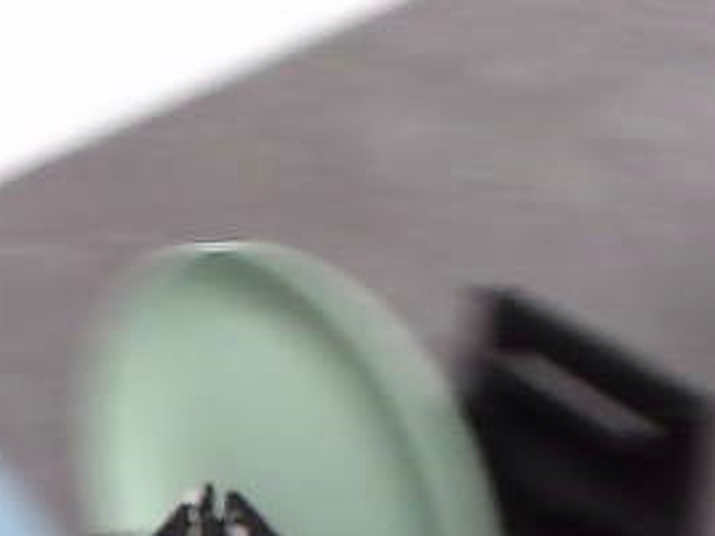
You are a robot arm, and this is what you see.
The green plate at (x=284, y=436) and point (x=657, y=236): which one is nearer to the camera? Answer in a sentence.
Out of the green plate at (x=284, y=436) and point (x=657, y=236), closest to the camera is the green plate at (x=284, y=436).

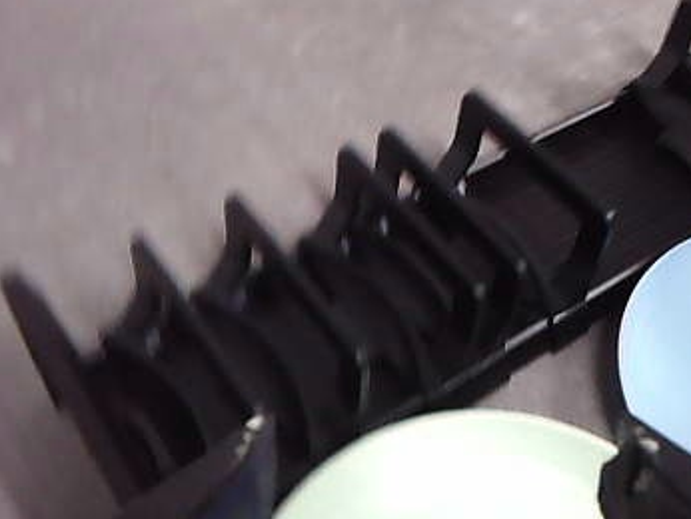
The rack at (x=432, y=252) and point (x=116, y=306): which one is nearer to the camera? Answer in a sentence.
Out of the rack at (x=432, y=252) and point (x=116, y=306), closest to the camera is the rack at (x=432, y=252).

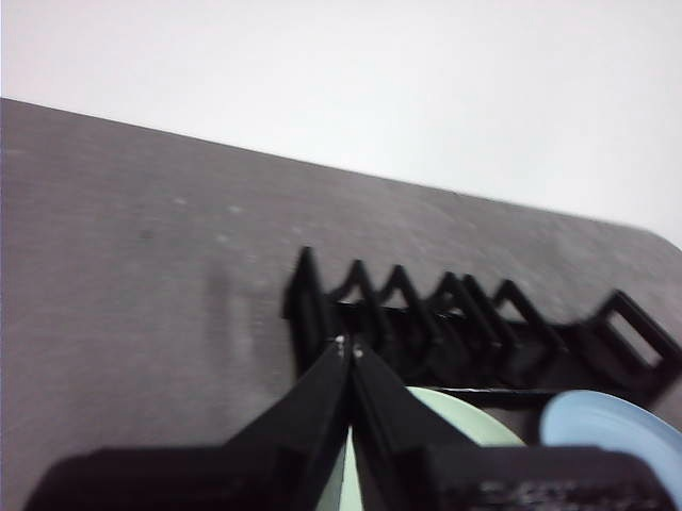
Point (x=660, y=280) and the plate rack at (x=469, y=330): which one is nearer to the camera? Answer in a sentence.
Out of point (x=660, y=280) and the plate rack at (x=469, y=330), closest to the camera is the plate rack at (x=469, y=330).

